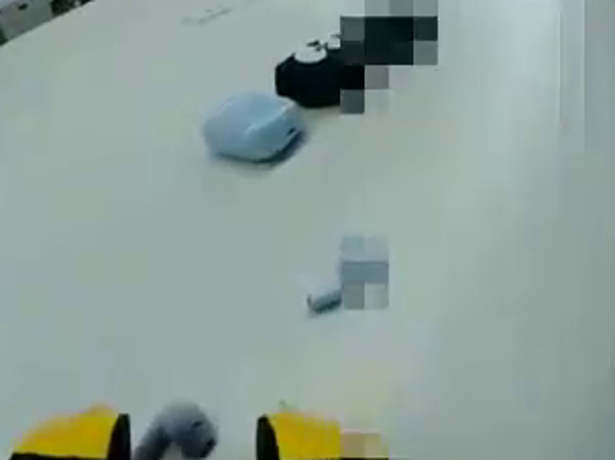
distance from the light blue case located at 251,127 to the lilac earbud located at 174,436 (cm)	16.1
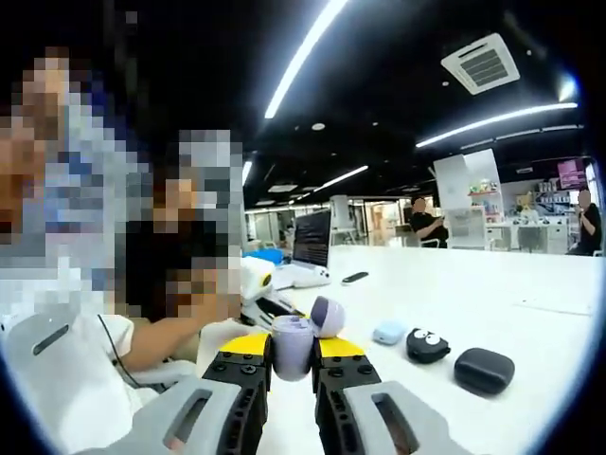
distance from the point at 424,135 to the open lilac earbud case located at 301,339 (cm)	427.3
